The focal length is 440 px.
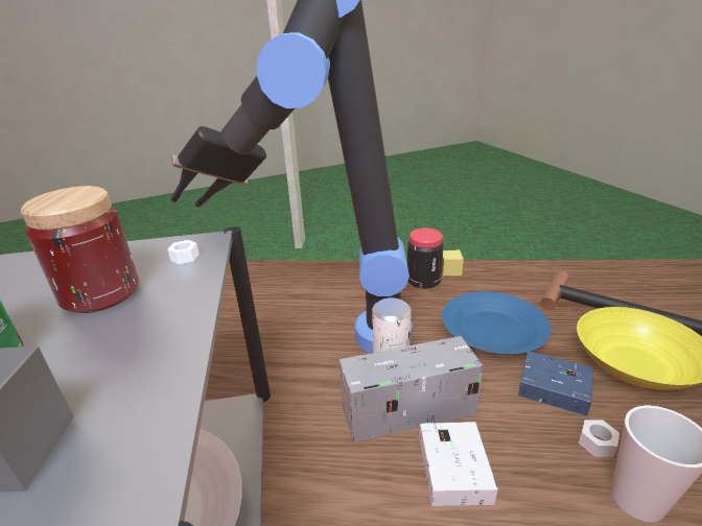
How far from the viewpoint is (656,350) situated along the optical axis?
0.699 metres

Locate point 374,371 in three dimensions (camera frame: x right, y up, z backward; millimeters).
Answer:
(29, -138, -560)

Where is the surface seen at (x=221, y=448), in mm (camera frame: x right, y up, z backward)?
(-161, -230, -534)

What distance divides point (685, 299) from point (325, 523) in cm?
76.1

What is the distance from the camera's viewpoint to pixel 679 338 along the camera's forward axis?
68.7 centimetres

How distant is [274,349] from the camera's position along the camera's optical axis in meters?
0.740

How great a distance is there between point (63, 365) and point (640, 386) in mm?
698

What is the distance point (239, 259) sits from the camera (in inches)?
20.53

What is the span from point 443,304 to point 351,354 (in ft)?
0.726

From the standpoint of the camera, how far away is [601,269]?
3.037 feet

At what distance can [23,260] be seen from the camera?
1.527 ft

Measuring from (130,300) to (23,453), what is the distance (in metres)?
0.177

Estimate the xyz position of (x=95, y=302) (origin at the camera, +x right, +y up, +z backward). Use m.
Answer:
(-0.219, -0.034, -0.364)

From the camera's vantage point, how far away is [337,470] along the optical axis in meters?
0.539

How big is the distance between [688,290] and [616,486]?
53.4 centimetres

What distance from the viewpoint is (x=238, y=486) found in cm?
48.8

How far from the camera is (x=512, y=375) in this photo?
671mm

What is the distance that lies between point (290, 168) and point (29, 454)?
2098 millimetres
